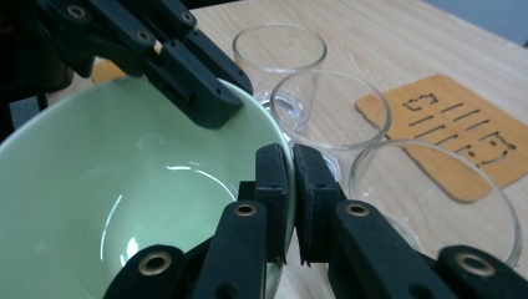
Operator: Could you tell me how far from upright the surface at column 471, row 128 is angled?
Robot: About 89°
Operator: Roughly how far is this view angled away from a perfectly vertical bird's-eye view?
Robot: About 40°
